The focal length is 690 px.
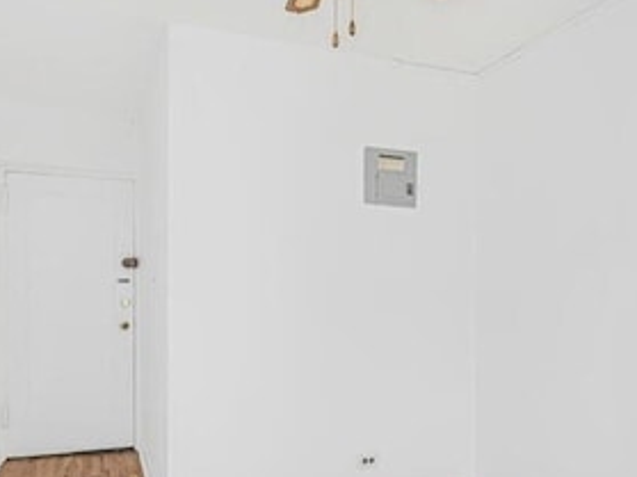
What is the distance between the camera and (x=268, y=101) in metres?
3.55

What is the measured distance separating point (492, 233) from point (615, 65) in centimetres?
113

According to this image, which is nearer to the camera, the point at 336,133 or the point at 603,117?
the point at 603,117

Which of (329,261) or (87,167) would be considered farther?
(87,167)

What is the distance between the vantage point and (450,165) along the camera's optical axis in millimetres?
3906

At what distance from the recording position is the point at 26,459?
4977 mm

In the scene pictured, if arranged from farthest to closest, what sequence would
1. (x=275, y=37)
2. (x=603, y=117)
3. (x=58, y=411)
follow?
1. (x=58, y=411)
2. (x=275, y=37)
3. (x=603, y=117)

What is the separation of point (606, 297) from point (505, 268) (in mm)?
743

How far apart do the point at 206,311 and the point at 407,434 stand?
4.23 feet

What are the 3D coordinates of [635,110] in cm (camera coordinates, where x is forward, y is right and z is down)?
(282, 132, -53)

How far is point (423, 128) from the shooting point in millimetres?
3852

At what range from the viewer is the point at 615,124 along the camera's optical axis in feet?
9.63

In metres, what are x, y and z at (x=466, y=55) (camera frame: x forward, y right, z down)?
(3.70, 0.80, -0.96)

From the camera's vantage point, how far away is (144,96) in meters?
4.67

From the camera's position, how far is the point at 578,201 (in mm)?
3140

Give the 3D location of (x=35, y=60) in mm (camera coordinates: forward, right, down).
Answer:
(4087, -1553, -974)

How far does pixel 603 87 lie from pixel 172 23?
2.00 metres

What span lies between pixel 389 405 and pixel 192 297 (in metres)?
1.20

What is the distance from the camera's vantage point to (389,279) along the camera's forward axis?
147 inches

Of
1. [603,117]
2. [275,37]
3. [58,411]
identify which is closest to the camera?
[603,117]

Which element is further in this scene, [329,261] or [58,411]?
[58,411]

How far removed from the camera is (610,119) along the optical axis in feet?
9.71

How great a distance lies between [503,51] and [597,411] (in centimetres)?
189
